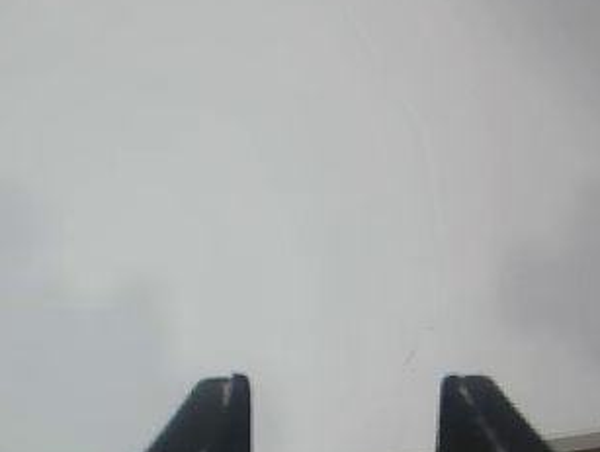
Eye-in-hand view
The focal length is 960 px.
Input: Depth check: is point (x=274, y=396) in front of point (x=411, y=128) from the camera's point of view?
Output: Yes.
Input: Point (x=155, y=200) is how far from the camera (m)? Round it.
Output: About 0.33 m.
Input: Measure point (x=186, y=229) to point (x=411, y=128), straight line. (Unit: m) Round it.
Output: About 0.08 m.
